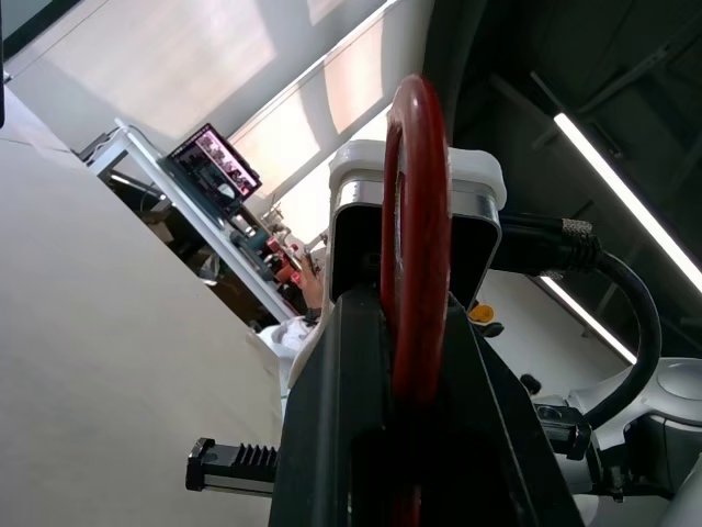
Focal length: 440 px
Prompt: The spot at (256,359) closer than the red bottle opener at (416,220)?
Response: No

Prompt: Estimate the camera's range to the spot at (598,411).
Response: About 0.156 metres

Prompt: Find the depth of the spot at (468,203).
Response: About 0.121 metres

Prompt: Could you work out the distance between the spot at (249,184) and the red bottle opener at (416,220)?
Response: About 1.549 metres

Prompt: How long would a straight line from the spot at (3,277) to the spot at (433,156) be?
Response: About 0.290 metres

Prompt: Which is further into the scene, the spot at (3,277) or the spot at (249,184)?
Response: The spot at (249,184)

Prompt: Tell me the distance between the spot at (256,359) and the spot at (598,411).
Response: About 0.438 metres

Prompt: Is the spot at (411,390) nearer than 0.1 metres to the camera or not?
Response: Yes

